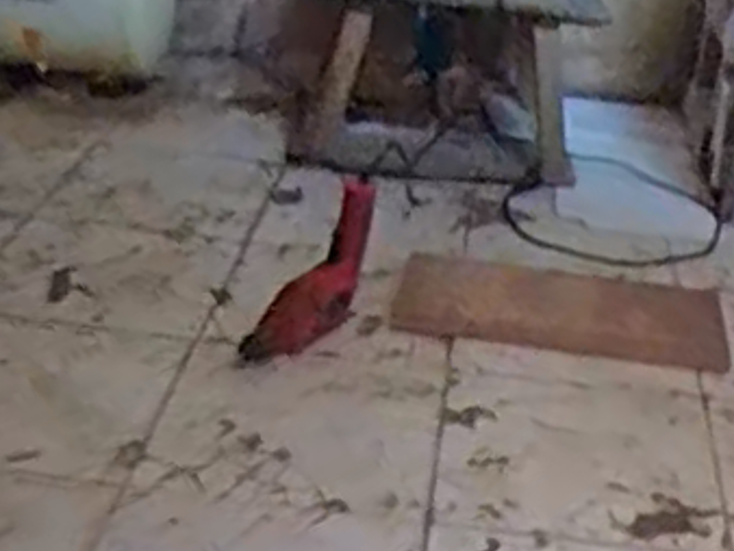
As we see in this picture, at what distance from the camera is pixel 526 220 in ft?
6.303

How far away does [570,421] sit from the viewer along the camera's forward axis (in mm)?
1380

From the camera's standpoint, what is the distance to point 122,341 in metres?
1.509

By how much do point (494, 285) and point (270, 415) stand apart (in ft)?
1.257

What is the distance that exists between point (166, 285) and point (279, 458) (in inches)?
16.63

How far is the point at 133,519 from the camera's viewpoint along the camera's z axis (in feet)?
4.038

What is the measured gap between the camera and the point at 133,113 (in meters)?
2.200

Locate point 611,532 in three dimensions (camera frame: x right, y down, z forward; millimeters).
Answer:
(237, 249, 1223)

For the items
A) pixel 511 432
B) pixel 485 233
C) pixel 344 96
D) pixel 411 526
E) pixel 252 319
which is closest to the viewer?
pixel 411 526

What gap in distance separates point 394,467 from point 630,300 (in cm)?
46.9

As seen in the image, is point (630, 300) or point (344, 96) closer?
point (630, 300)

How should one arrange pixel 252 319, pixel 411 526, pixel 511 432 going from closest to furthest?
pixel 411 526 < pixel 511 432 < pixel 252 319

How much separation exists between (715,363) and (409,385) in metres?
0.379

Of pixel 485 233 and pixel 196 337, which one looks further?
pixel 485 233

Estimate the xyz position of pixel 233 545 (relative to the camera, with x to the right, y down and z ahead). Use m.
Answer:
(-0.127, 0.256, 1.204)

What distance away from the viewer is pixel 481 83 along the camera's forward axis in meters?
2.134

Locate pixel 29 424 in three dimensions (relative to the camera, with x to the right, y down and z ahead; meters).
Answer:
(-0.339, 0.150, 1.301)

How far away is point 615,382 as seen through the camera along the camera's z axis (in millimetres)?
1456

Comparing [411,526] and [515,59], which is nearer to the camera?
[411,526]

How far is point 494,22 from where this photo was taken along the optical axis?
6.731ft

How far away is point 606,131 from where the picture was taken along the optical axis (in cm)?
209.9

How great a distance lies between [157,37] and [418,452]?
1093mm

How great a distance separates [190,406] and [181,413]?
12mm
